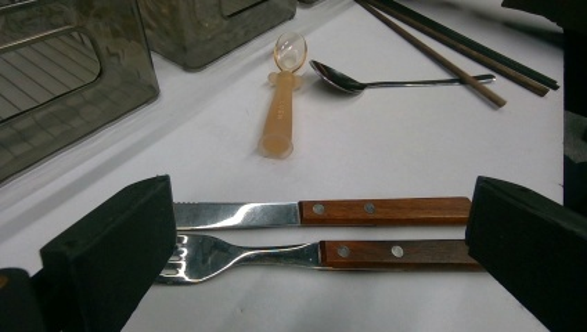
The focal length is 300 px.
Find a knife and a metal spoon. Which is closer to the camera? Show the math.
Knife: at (440, 210), depth ≈ 16.3 cm
Metal spoon: at (331, 75), depth ≈ 23.3 cm
Comparison: 16.3 < 23.3
Answer: knife
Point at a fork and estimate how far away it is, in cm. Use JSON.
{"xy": [204, 256], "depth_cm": 14.0}
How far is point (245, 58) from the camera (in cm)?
25.6
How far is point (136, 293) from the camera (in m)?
0.070
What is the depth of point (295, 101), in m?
0.227
